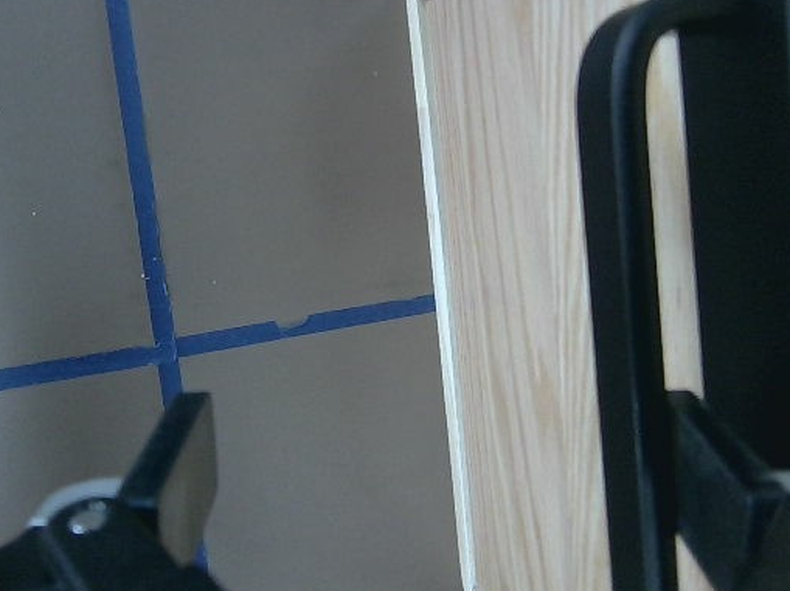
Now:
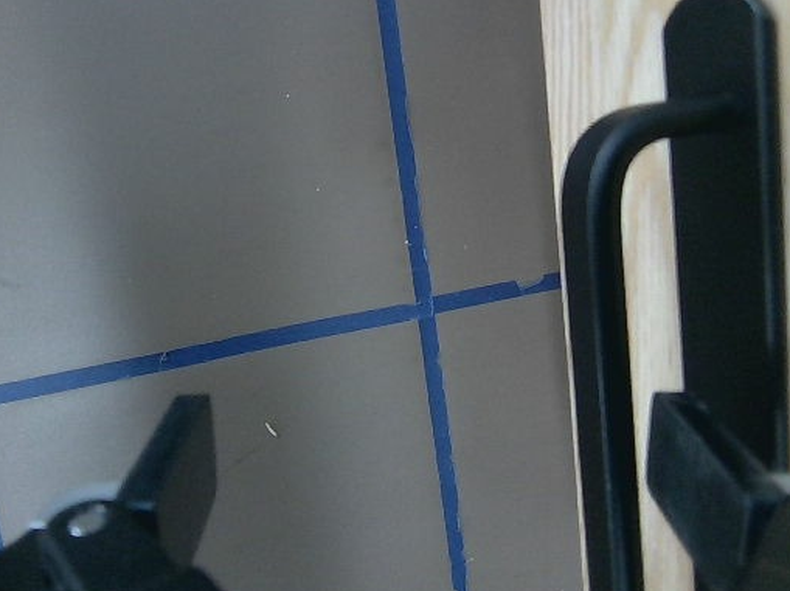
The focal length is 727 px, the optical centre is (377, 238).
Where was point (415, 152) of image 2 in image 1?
[152, 175]
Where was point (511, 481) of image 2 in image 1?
[273, 554]
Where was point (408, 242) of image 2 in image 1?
[145, 276]
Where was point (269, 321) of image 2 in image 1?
out of view
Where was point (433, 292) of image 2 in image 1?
[176, 333]
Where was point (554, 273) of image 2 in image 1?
[321, 313]
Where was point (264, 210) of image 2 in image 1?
out of view
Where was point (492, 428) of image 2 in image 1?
[249, 492]
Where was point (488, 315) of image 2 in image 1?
[242, 361]
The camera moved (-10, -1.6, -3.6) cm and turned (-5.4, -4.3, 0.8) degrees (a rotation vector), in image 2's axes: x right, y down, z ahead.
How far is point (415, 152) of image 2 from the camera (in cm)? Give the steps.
In image 1: (152, 175)
Lens distortion: small
With the camera's turn undone = (152, 175) rotated by (5.4, 4.3, -0.8) degrees = (207, 110)
Disparity in x = 207 − 415 = -208 px
Pixels from centre = 207 − 377 = -170 px
Depth = (focal length × move right − pixels from centre × move ahead) ÷ disparity = (727 × (-10) − (-170) × (-3.6)) ÷ (-208) = (-7270 − 612) ÷ (-208) = -7882 ÷ (-208) = 37.9 cm
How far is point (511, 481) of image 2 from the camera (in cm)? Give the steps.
In image 1: (273, 554)
Lens distortion: small
With the camera's turn undone = (273, 554) rotated by (5.4, 4.3, -0.8) degrees = (335, 474)
Disparity in x = 335 − 511 = -176 px
Pixels from centre = 335 − 377 = -42 px
Depth = (focal length × move right − pixels from centre × move ahead) ÷ disparity = (727 × (-10) − (-42) × (-3.6)) ÷ (-176) = (-7270 − 151.2) ÷ (-176) = -7421.2 ÷ (-176) = 42.2 cm
